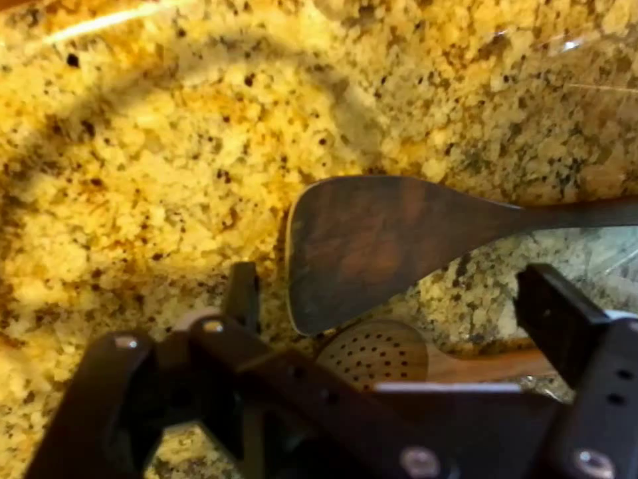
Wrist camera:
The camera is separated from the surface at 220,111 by 20.1 centimetres.
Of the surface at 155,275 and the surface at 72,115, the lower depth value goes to the surface at 72,115.
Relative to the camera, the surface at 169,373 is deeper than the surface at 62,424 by 2.8 centimetres.
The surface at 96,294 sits 20.5 centimetres from the camera.
